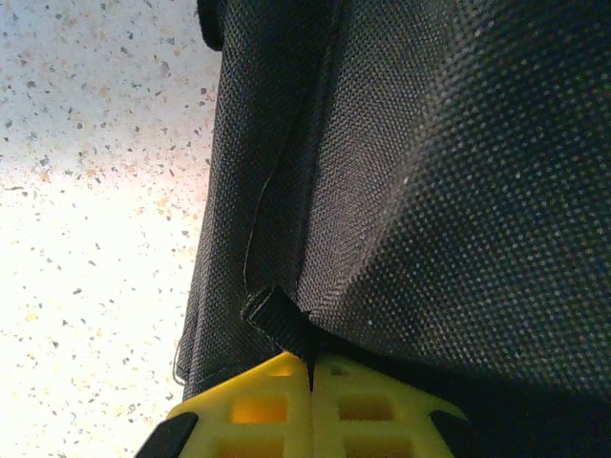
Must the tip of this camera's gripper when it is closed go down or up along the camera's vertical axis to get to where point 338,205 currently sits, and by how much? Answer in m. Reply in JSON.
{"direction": "up", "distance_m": 0.041}

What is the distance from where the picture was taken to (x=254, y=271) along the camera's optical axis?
0.10m

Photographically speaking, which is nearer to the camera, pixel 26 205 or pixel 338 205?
pixel 338 205

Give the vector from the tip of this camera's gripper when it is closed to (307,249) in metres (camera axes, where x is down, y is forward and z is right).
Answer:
(-0.030, 0.003, -0.001)

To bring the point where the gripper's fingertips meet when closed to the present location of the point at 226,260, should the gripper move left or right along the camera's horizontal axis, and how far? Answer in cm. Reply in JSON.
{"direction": "left", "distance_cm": 2.2}

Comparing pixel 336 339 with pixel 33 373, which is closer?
pixel 336 339

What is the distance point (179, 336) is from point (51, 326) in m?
0.06

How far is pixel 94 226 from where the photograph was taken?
15.0 centimetres

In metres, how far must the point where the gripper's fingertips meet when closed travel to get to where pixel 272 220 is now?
0.04

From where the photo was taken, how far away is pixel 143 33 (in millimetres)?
139

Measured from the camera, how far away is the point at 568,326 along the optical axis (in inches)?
1.84

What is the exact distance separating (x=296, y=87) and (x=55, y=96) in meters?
0.11

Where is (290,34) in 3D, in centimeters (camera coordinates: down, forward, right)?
(-4.5, 8.4, -0.4)

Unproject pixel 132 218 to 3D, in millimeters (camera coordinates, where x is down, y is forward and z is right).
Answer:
(-6, 149, -70)

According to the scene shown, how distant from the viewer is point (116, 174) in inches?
5.78

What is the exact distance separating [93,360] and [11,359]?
0.04 metres

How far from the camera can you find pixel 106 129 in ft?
0.47

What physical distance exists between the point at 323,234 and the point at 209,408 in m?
0.04

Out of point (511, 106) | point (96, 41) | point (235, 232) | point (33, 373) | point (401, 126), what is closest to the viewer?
point (511, 106)

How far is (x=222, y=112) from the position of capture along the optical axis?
0.291 feet

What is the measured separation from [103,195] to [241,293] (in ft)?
0.28

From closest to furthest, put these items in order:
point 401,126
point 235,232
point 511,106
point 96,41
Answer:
point 511,106 < point 401,126 < point 235,232 < point 96,41

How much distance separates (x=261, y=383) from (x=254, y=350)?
3.3 cm

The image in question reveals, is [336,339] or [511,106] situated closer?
[511,106]

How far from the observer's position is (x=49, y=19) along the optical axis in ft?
0.46

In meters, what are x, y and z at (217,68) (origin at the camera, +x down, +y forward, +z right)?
(-0.062, 0.139, -0.034)

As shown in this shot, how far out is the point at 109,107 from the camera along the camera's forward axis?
0.14 metres
